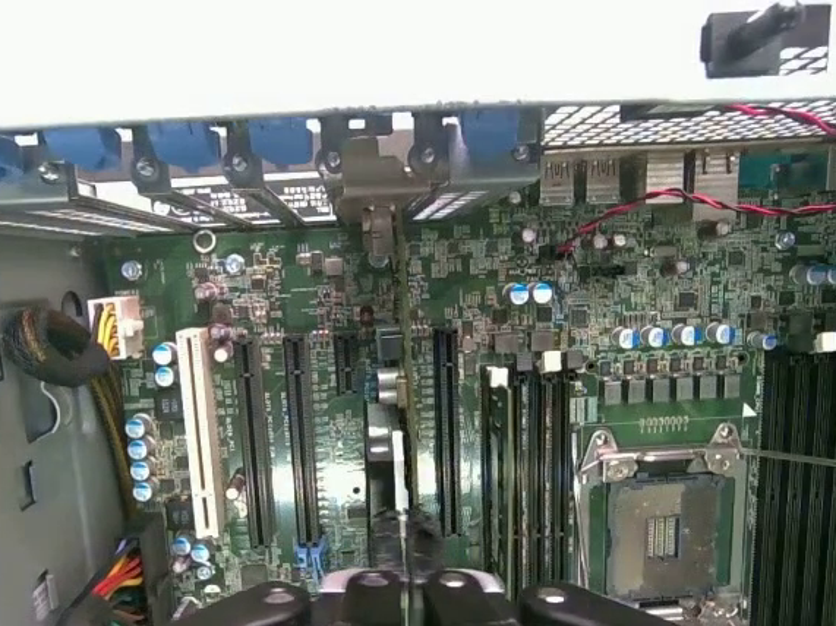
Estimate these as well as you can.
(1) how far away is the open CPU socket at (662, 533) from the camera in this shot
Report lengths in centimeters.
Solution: about 25.6 centimeters
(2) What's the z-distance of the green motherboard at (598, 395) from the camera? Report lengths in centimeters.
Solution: about 24.7 centimeters
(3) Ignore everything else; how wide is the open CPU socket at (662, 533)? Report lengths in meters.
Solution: about 0.055 meters
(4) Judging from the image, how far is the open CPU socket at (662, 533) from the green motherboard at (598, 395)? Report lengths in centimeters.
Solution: about 7.1 centimeters
